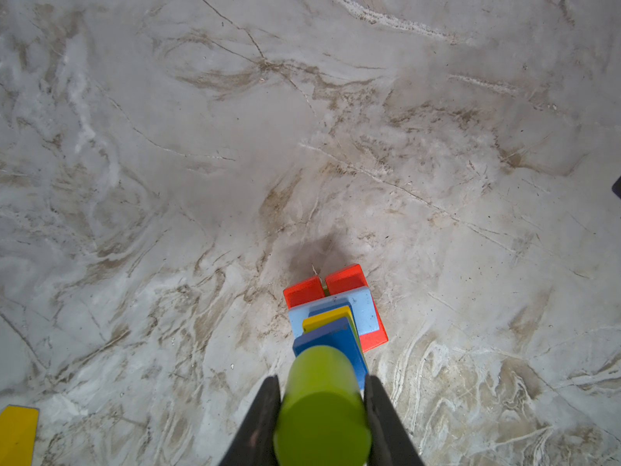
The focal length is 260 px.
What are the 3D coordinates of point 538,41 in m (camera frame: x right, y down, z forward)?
(0.226, -0.176, 0.254)

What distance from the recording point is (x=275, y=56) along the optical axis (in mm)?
266

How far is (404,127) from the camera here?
0.832 feet

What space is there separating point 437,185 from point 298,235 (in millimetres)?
141

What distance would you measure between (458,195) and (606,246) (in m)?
0.149

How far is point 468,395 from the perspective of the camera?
23.0 centimetres

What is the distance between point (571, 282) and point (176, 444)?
397mm

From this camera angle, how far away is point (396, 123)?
0.254m

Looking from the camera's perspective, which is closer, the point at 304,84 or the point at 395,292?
the point at 395,292

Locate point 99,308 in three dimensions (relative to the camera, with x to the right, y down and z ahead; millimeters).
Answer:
(-195, 67, 255)

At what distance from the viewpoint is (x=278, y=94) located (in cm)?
26.3

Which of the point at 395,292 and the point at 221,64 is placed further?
the point at 221,64

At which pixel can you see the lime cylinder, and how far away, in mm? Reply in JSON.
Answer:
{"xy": [323, 407], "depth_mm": 77}

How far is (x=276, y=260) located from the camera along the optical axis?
9.83 inches

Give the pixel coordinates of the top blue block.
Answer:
(332, 343)

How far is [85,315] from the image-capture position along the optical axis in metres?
0.255

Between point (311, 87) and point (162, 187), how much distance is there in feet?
0.555

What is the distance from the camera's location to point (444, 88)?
255 mm
